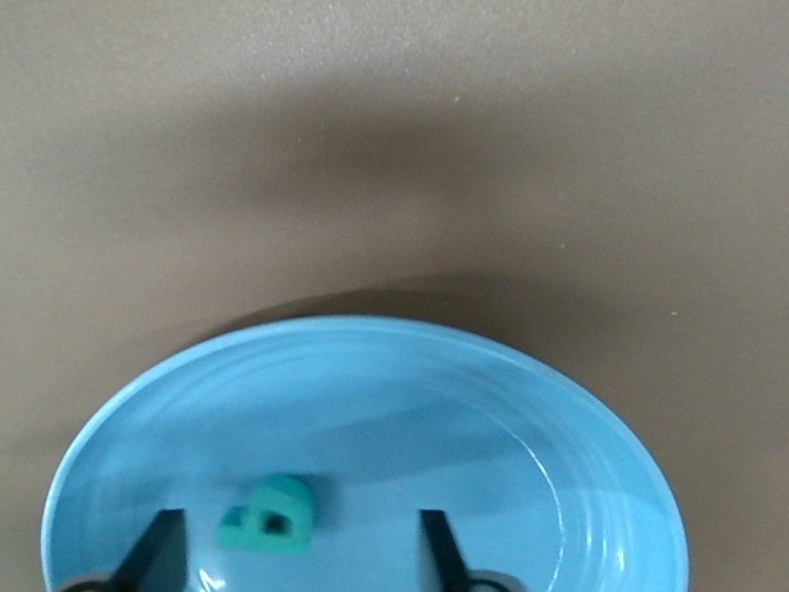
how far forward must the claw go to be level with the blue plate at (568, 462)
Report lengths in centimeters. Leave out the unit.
0.7
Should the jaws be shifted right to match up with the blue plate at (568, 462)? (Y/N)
Y
